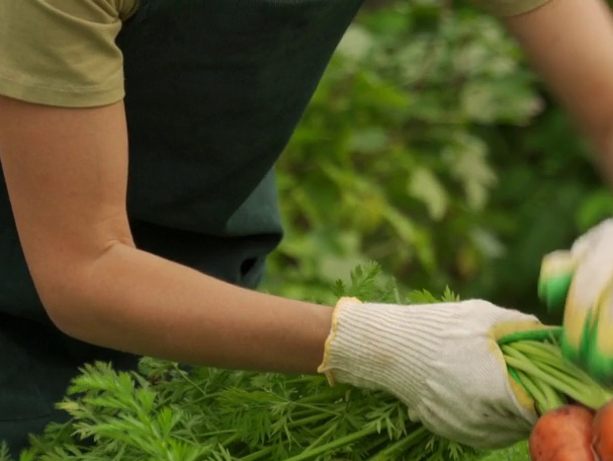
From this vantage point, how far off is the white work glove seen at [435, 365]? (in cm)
Approx. 152.1 centimetres
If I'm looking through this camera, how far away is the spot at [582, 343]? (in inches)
Approx. 60.0 inches
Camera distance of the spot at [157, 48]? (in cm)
Approx. 162.9 centimetres
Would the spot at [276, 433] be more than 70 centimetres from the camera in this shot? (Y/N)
Y
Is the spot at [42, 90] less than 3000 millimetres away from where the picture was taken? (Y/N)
Y
